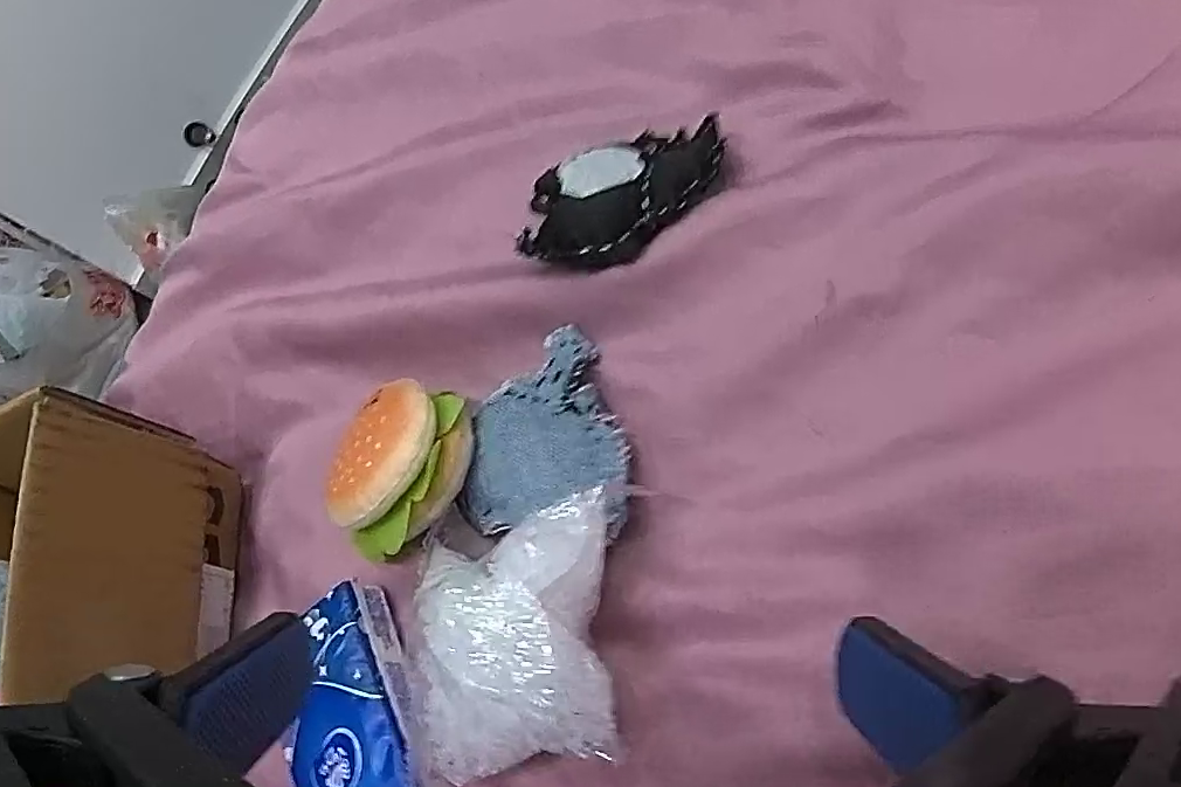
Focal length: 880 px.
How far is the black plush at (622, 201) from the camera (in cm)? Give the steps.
Actual span ≈ 6.3 cm
Edges: (520, 236), (722, 168)
Apparent span = √((722 - 520)² + (236 - 168)²) = 213 px
Depth = focal length · actual span / apparent span = 880 · 6.3 / 213 = 26.0 cm
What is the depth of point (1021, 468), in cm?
17.2
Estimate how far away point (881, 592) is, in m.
0.181
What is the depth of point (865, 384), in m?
0.199
